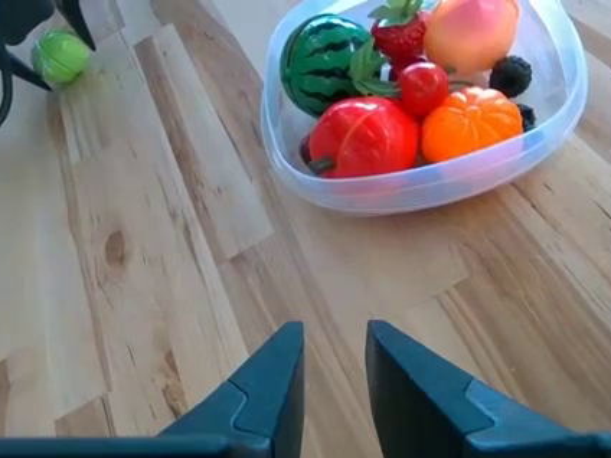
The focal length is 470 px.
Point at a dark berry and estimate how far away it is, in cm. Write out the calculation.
Position in the image: (512, 71)
Edges: (495, 66), (527, 85)
Span in the image = sqrt((527 - 495)^2 + (85 - 66)^2) = 37 px
True span ≈ 2.2 cm
Distance from the camera = focal length * true span / span in the image = 470 * 2.2 / 37 = 27.9 cm
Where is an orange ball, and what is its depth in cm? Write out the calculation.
Position in the image: (474, 121)
Edges: (422, 136), (515, 105)
Span in the image = sqrt((515 - 422)^2 + (136 - 105)^2) = 98 px
True span ≈ 5.2 cm
Distance from the camera = focal length * true span / span in the image = 470 * 5.2 / 98 = 24.9 cm
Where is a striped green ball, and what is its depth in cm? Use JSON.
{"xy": [323, 42], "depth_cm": 28.6}
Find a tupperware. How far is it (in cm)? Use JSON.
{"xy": [428, 186], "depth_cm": 25.0}
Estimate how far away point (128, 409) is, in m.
0.279
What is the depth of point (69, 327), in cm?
32.3
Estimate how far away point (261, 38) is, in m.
0.407
